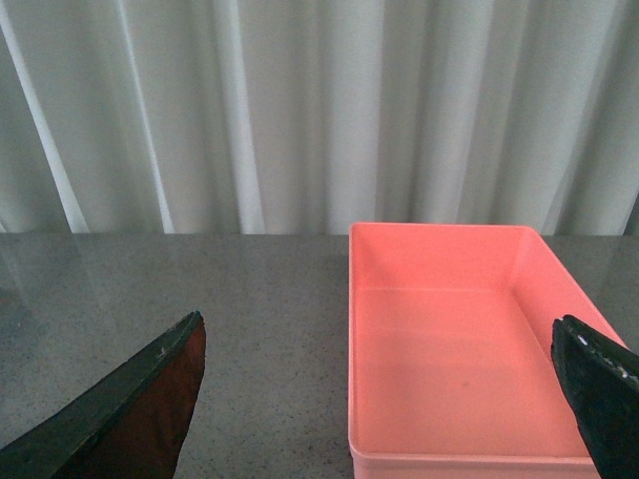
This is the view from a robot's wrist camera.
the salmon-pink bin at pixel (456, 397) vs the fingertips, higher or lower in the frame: Lower.
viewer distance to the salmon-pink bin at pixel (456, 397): 439 mm.
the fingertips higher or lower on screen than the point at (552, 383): Higher.
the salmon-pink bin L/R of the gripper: Right.
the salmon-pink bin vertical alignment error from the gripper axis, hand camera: 301 mm down.
